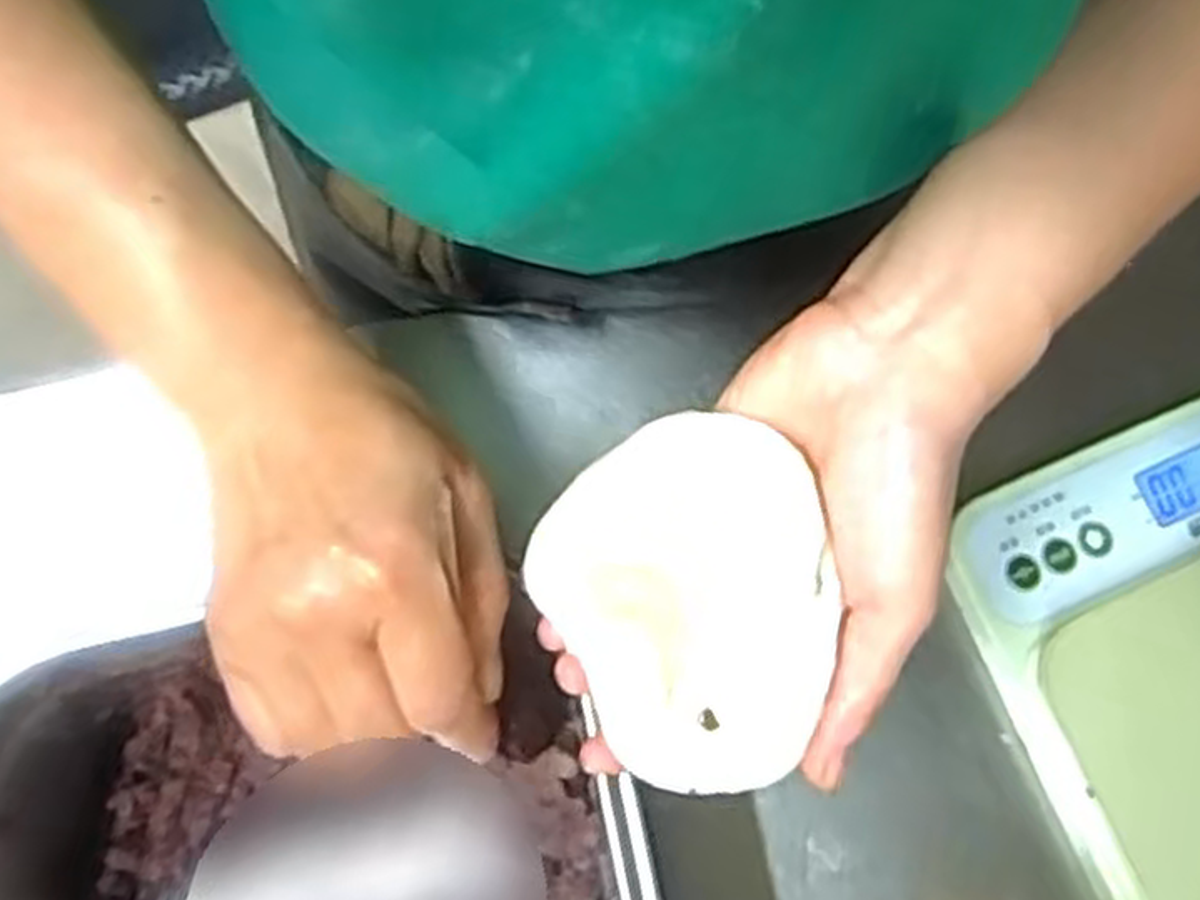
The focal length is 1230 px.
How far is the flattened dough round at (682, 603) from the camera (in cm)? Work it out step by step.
Endpoints: (682, 413), (682, 794)
Actual size ~ 10.6 cm
Size in pixels = 794 - 413 = 381 px
Depth = focal length * actual size / size in pixels = 1230 * 10.6 / 381 = 34.2 cm
